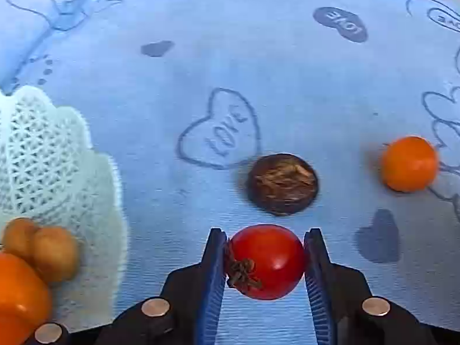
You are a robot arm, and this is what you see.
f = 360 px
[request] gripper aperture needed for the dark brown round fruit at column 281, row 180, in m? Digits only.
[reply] 0.040
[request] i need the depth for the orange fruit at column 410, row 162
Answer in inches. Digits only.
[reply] 8.5
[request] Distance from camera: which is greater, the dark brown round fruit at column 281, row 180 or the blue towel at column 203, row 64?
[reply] blue towel
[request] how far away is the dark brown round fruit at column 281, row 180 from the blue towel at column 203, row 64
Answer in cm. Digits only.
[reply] 15.0
